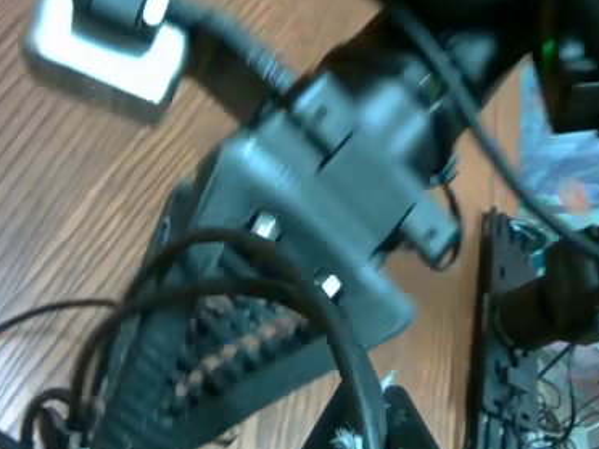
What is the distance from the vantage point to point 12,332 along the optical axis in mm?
347

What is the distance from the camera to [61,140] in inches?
16.48

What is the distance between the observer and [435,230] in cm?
14.5

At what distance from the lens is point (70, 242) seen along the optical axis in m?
0.386

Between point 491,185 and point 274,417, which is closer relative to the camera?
point 274,417

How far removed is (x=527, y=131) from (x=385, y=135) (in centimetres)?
97.8

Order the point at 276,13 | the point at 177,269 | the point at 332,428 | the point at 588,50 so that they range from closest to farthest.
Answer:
the point at 332,428
the point at 177,269
the point at 588,50
the point at 276,13

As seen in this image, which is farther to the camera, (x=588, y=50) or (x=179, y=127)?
(x=179, y=127)

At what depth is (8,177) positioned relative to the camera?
38.9cm

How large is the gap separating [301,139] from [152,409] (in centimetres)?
7.5

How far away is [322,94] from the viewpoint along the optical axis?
13.6 centimetres

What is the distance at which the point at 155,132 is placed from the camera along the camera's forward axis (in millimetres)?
458

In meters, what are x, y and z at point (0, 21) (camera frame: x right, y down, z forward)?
(-0.228, -0.158, 0.443)

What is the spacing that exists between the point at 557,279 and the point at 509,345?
0.321ft

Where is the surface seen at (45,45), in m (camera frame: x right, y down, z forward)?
(-0.063, -0.045, 0.143)

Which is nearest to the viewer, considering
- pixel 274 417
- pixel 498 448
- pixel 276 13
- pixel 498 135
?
pixel 274 417

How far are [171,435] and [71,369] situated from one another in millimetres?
246

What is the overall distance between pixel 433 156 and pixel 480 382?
357mm

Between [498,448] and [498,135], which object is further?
[498,135]

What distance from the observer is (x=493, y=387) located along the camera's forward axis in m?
0.462

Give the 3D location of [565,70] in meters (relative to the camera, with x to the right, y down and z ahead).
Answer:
(0.092, -0.054, 0.169)

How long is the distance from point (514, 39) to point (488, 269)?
1.292ft

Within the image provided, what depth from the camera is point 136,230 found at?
41.1 centimetres
